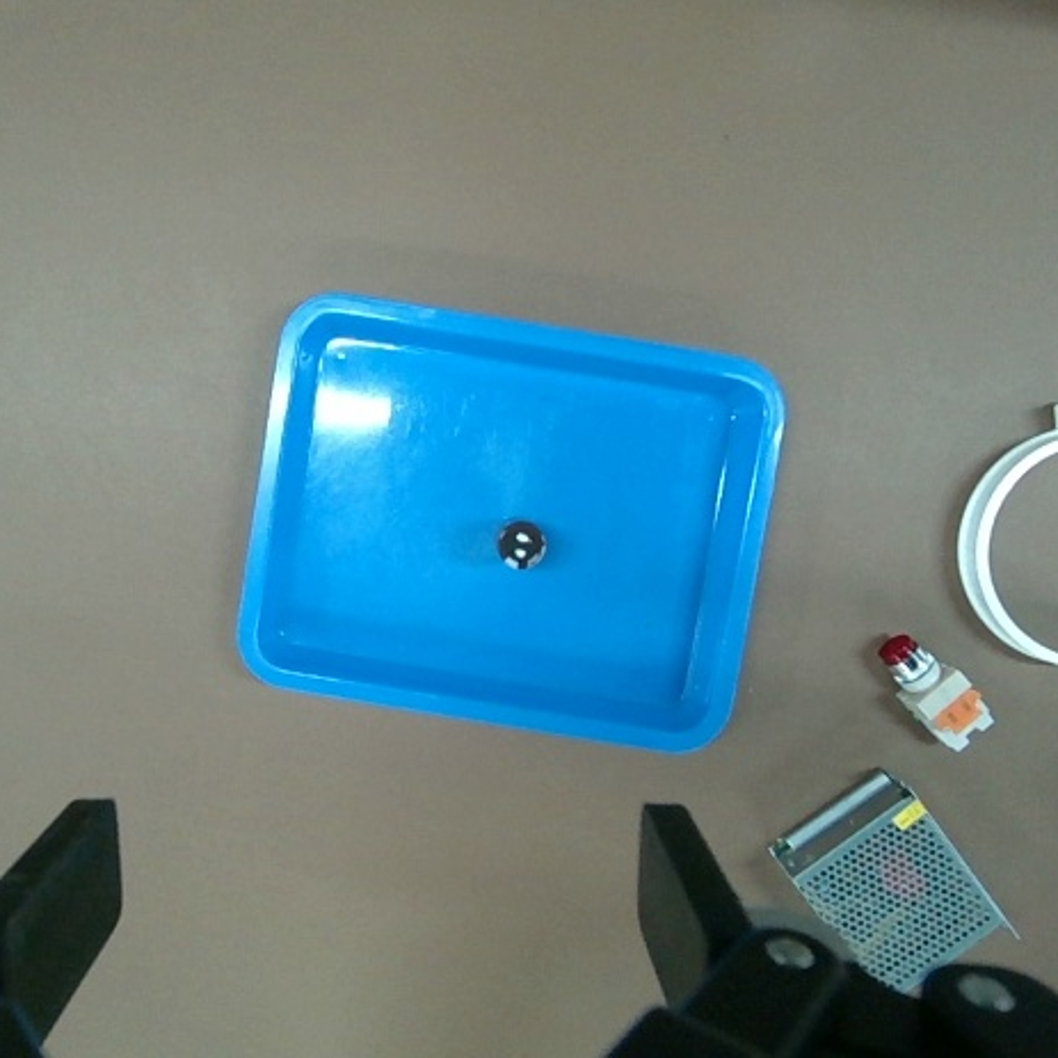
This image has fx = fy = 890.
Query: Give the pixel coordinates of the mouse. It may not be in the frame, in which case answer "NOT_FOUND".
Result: NOT_FOUND
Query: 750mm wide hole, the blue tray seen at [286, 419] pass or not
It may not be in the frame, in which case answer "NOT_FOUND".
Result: Yes.
